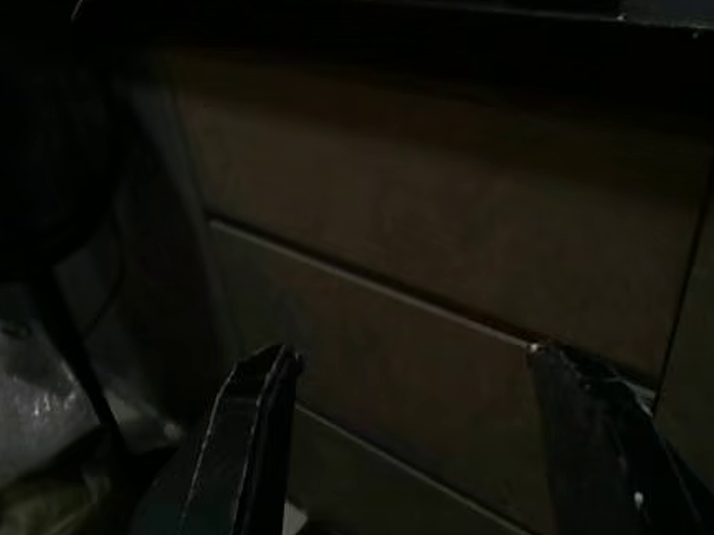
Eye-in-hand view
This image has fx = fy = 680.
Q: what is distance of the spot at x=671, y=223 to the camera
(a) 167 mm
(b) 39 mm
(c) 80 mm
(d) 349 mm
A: d
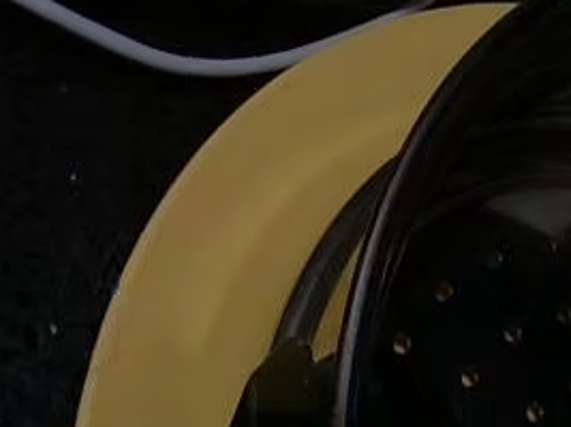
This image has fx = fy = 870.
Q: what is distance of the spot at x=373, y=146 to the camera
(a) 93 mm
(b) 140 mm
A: b
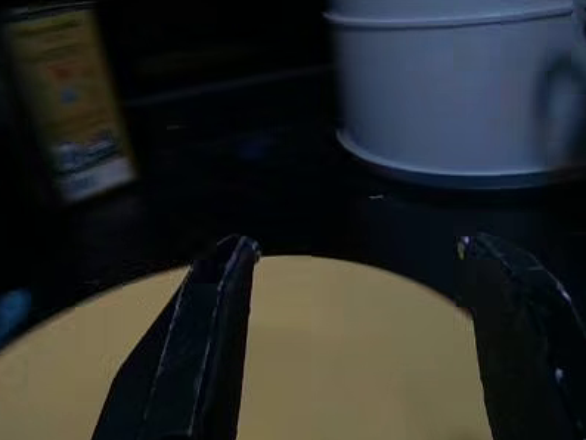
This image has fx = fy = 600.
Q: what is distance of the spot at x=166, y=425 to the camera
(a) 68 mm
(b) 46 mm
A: a
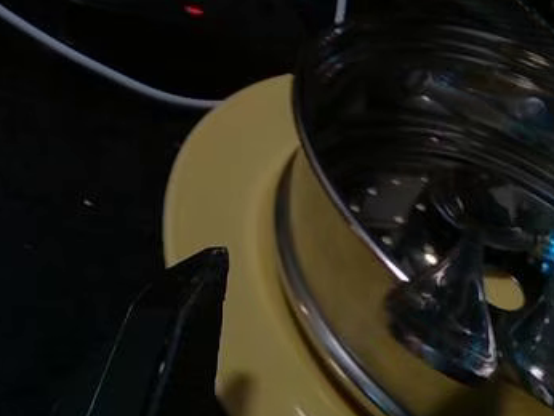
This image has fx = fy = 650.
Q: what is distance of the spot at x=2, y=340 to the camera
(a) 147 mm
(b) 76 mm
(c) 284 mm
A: a
